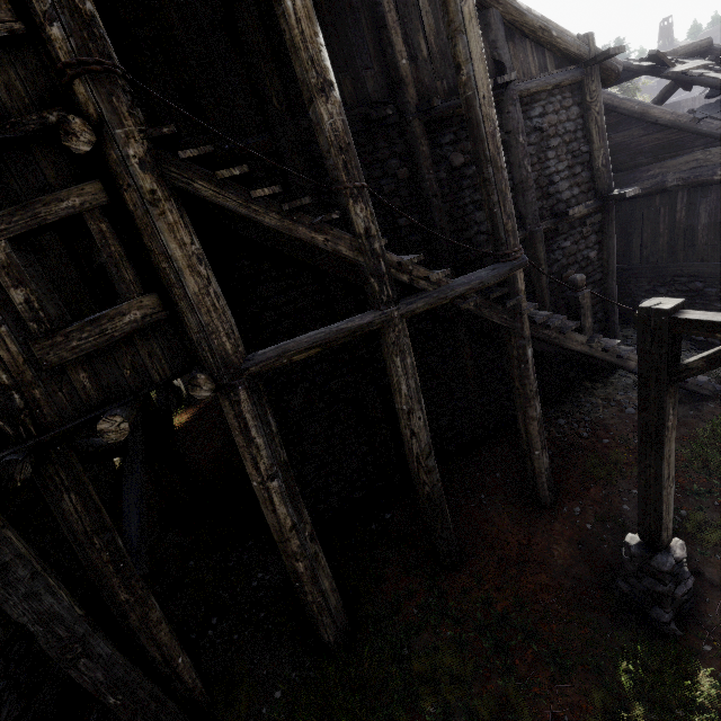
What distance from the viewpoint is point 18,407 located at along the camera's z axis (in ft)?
12.7

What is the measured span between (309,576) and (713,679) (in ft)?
17.2

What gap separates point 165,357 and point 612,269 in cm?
1082

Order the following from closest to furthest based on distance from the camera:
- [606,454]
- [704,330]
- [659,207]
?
[704,330] < [606,454] < [659,207]

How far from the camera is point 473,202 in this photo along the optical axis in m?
7.83

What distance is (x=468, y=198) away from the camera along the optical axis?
25.5ft

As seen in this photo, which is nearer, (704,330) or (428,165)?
(704,330)

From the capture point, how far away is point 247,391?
4605mm

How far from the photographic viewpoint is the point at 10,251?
362cm

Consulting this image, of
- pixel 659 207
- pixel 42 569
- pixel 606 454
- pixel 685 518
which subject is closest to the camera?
pixel 42 569

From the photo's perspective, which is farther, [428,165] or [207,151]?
[428,165]

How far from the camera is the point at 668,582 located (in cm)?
496

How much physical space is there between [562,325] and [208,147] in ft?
20.5

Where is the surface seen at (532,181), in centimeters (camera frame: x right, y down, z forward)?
(383, -399, 805)

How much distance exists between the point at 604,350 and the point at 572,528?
349 cm

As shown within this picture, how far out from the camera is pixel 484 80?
194 inches

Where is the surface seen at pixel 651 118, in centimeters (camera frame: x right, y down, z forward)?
(815, -677, 1009)

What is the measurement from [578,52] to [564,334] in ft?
21.1

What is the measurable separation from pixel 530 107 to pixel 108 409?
31.7 feet

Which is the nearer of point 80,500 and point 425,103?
point 80,500

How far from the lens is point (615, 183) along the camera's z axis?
1166 centimetres

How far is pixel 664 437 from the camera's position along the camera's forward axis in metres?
4.25

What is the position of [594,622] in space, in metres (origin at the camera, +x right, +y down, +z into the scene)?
(3.55, 3.98, 5.48)
